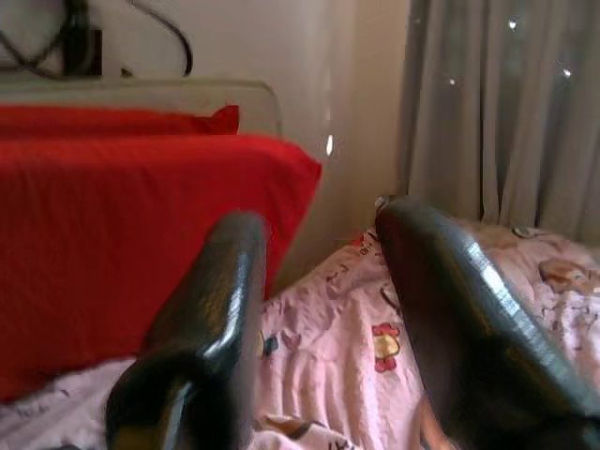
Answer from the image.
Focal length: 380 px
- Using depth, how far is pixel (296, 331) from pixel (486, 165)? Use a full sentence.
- Measured point to point, pixel (296, 331) and pixel (486, 165) are 91.6 centimeters apart.
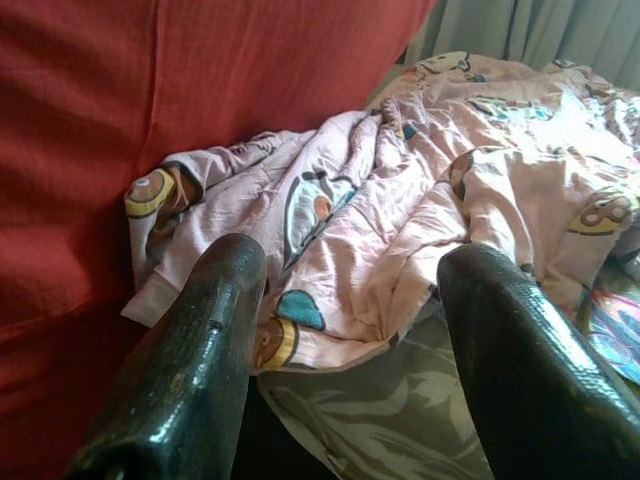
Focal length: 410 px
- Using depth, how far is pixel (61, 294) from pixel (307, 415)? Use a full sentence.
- Measured point to point, pixel (61, 294) and pixel (307, 415) are 28.6 centimeters apart.
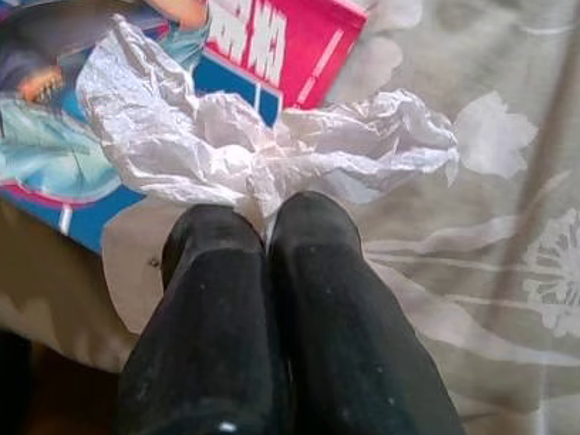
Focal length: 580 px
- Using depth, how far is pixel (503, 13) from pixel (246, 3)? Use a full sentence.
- Measured point to point, pixel (503, 13) and pixel (246, 3) are 12.1 centimeters apart.
